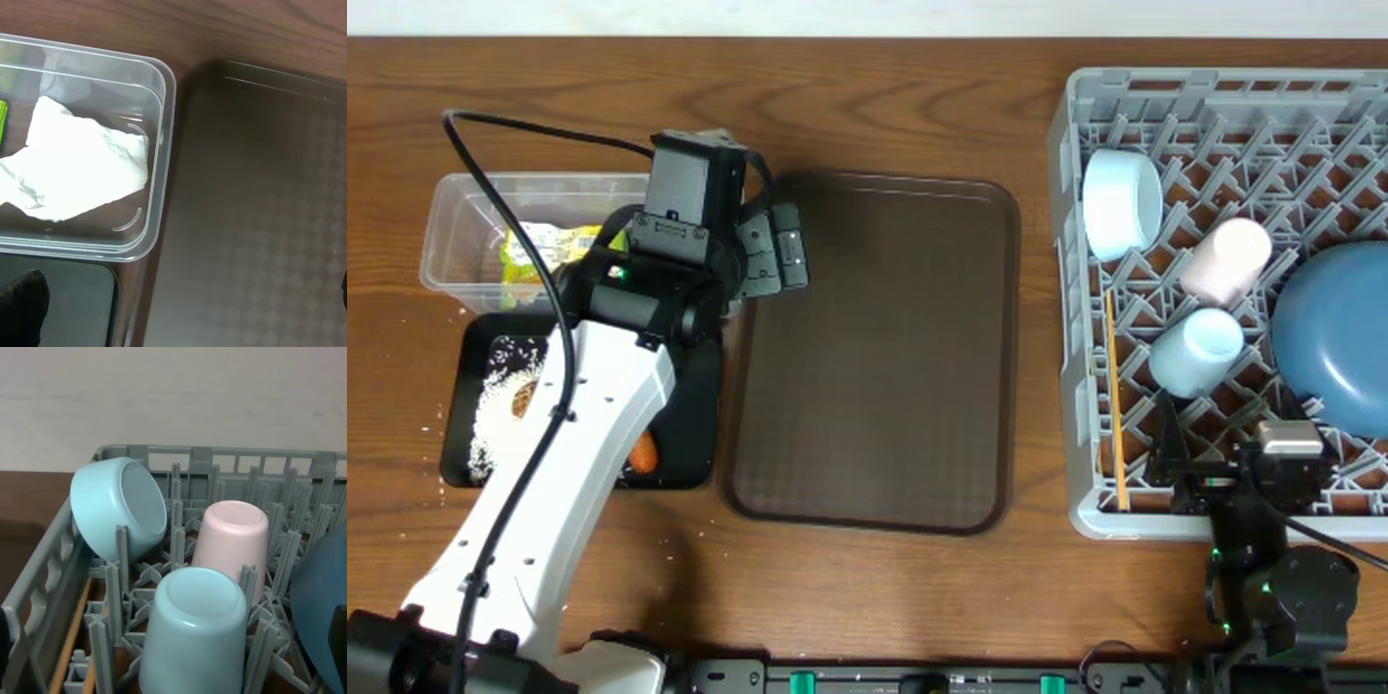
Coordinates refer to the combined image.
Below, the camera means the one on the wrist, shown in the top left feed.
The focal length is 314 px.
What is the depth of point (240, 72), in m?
0.312
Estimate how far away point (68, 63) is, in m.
0.214
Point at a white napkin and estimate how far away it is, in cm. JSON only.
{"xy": [70, 165], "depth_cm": 26.7}
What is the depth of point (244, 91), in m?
0.315
